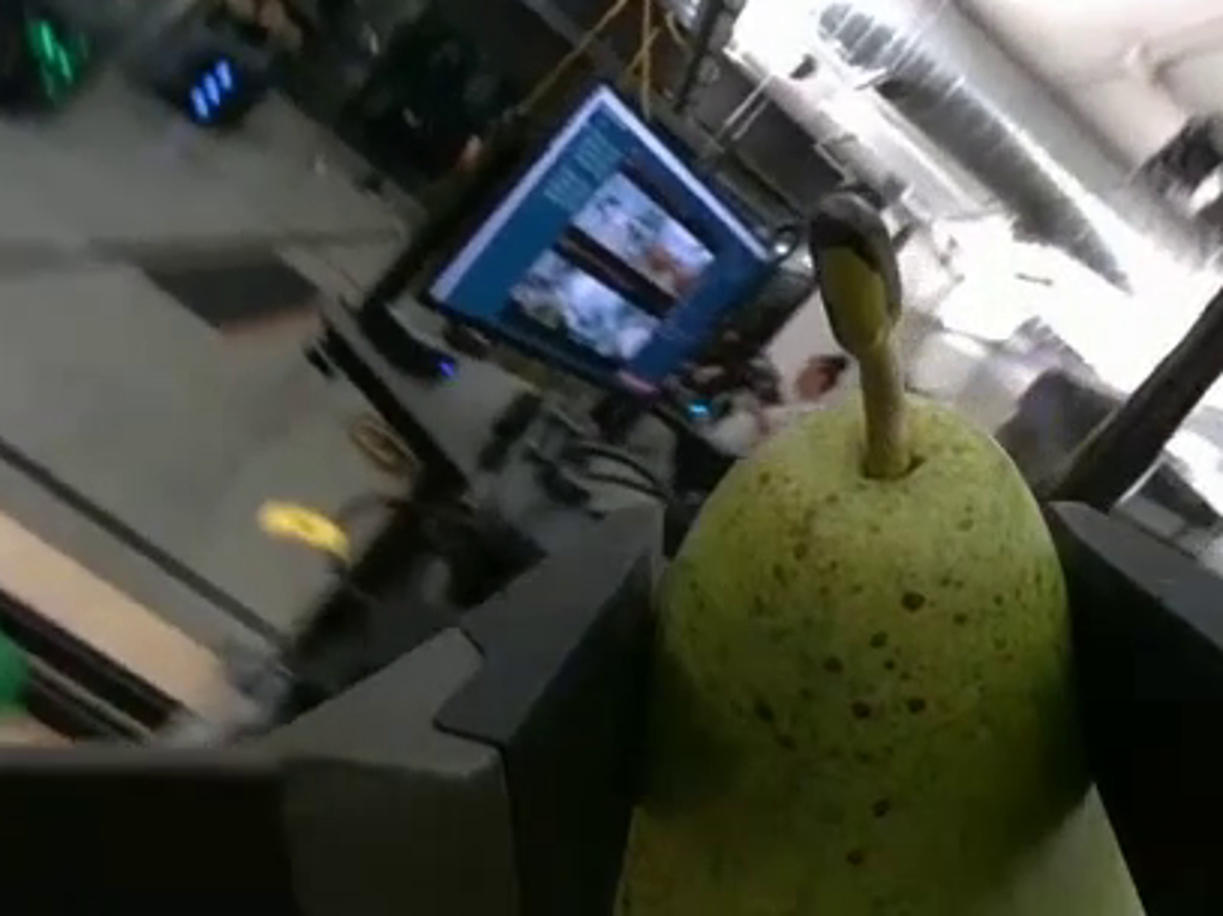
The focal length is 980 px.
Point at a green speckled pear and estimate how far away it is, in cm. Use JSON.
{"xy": [863, 785], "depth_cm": 8.0}
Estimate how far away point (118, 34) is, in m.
4.308
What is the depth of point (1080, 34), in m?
3.775
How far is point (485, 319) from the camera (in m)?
1.503
